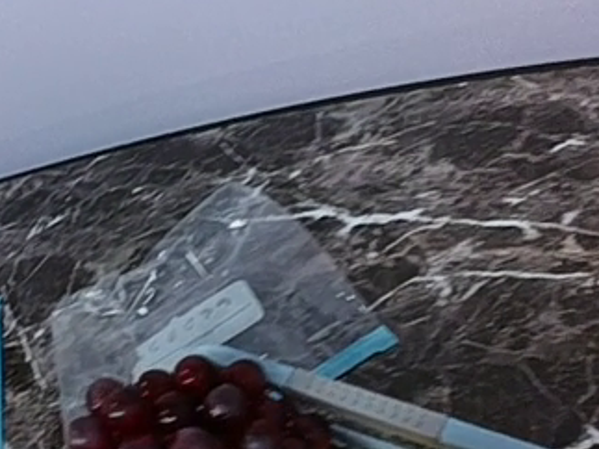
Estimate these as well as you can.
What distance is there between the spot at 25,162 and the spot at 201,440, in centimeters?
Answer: That's roughly 57.7 centimeters.
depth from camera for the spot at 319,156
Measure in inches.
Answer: Its depth is about 20.7 inches.
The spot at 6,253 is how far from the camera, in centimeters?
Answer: Looks like 60.0 centimeters.
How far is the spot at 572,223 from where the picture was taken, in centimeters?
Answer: Roughly 40.1 centimeters.
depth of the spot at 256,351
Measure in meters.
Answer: Somewhere near 0.410 meters.
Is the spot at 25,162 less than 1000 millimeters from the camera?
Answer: Yes
